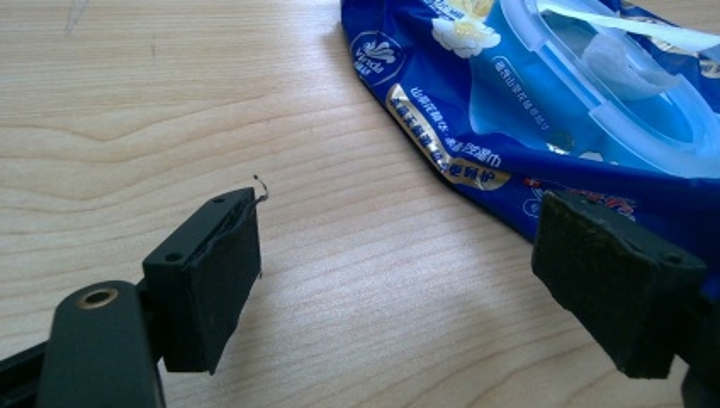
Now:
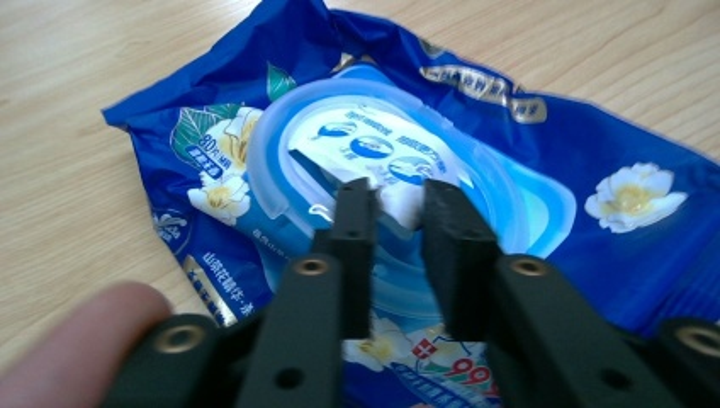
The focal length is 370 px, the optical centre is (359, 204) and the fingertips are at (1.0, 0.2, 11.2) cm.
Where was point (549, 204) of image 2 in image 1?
out of view
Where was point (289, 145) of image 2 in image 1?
[539, 7]
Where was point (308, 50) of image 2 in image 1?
out of view
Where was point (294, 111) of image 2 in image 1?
out of view
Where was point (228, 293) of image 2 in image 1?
[435, 122]
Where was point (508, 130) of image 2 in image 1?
[696, 77]
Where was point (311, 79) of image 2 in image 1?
out of view
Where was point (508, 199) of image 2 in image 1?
[710, 120]
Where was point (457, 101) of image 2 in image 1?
[642, 48]
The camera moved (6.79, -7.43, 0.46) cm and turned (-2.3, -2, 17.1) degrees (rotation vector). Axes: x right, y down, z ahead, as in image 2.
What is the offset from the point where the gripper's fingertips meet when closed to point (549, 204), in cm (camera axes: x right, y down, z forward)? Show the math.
In image 1: out of view, so can't triangulate
Depth ~ 12.2 cm
Right of the camera = (x - centre x) * depth / focal length = (549 - 359) * 12.2 / 370 = 6.3 cm
Down from the camera = (y - centre y) * depth / focal length = (204 - 204) * 12.2 / 370 = 0.0 cm
Offset = (right, down, depth) - fingertips = (6.3, 0.0, 12.2) - (1.0, 0.2, 11.2) = (5.3, -0.2, 1.0) cm
Between the fingers? no
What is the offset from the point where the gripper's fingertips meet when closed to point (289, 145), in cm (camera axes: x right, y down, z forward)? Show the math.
In image 1: (539, 7)
Lens distortion: small
With the camera's turn undone = (539, 7) rotated by (2.3, 2, -17.1) degrees = (489, -64)
Shift in y = -64 - 145 = -209 px
Pixels from centre = -64 - 204 = -268 px
Depth = (focal length * move down - pixels from centre * move ahead) / shift = (370 * (-7.43) - (-268) * 0.46) / (-209) = (-2749.1 - (-123.28)) / (-209) = -2625.82 / (-209) = 12.6 cm
Right of the camera = (x - centre x) * depth / focal length = (289 - 359) * 12.6 / 370 = -2.4 cm
Down from the camera = (y - centre y) * depth / focal length = (145 - 204) * 12.6 / 370 = -2.0 cm
Offset = (right, down, depth) - fingertips = (-2.4, -2.0, 12.6) - (1.0, 0.2, 11.2) = (-3.4, -2.2, 1.4) cm
Between the fingers? no
